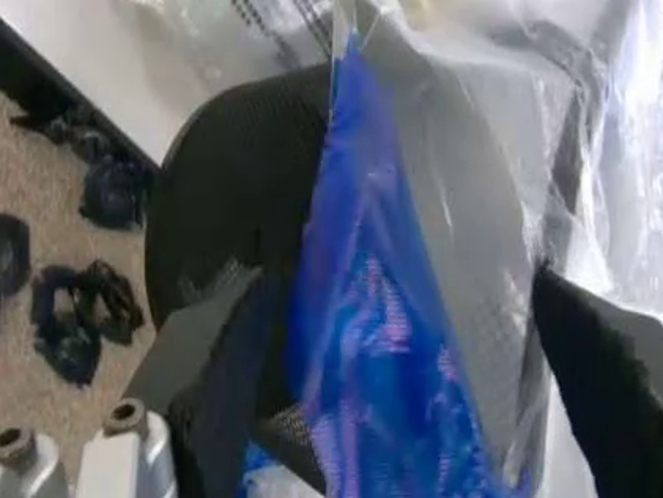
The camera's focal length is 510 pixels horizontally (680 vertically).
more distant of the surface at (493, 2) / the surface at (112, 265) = the surface at (112, 265)
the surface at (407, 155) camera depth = 5.9 in
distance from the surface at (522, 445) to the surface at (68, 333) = 17.3 in
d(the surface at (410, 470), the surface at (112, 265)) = 18.2 in
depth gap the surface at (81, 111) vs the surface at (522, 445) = 13.6 in
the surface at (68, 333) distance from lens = 18.5 in
